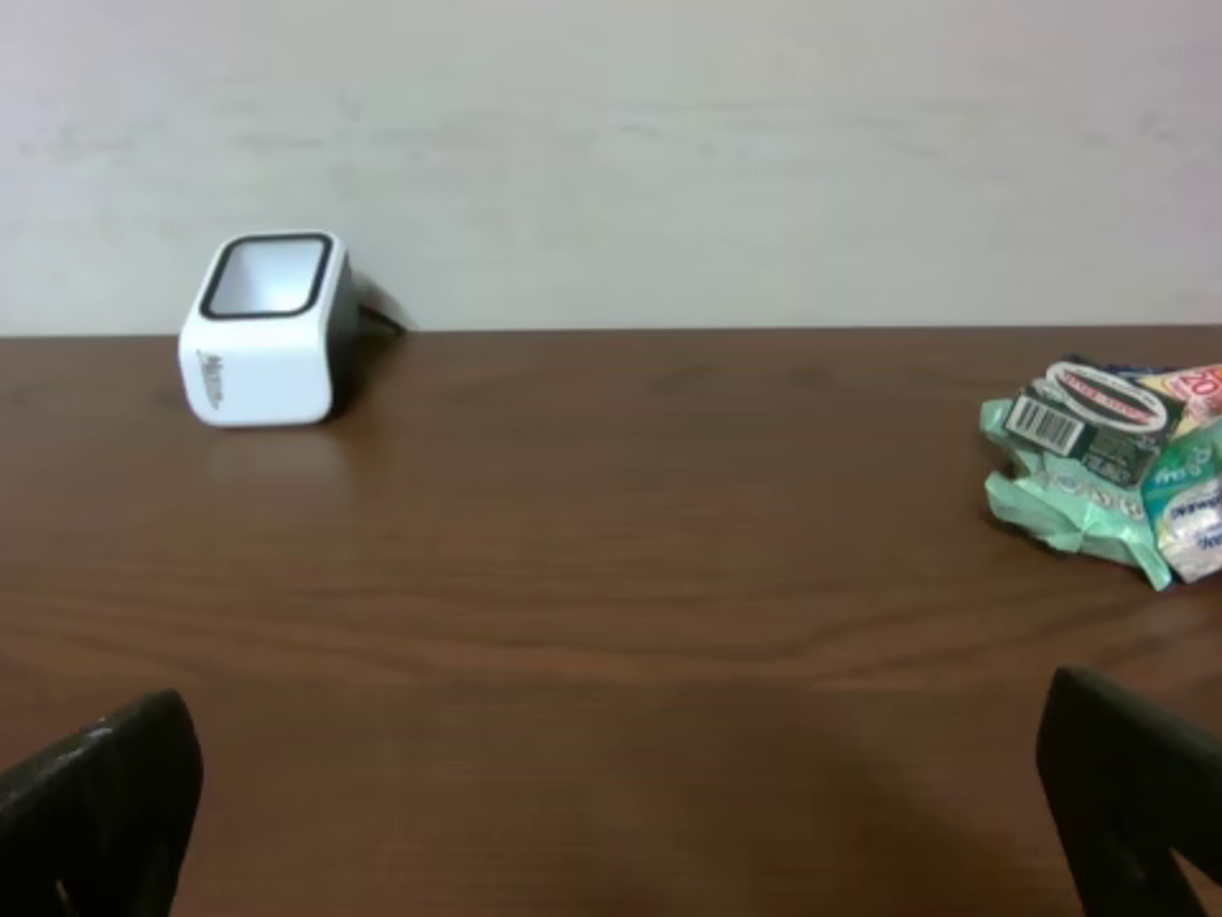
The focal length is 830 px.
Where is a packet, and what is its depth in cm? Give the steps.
Location: (1075, 510)
Endpoints: (1043, 540), (1090, 474)
Apparent span = sqrt((1090 - 1043)^2 + (540 - 474)^2) = 81 px
Real span ≈ 3.9 cm
Depth = focal length * real span / apparent span = 830 * 3.9 / 81 = 40.0 cm
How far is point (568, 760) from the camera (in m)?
0.29
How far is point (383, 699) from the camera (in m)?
0.32
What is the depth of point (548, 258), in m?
0.59
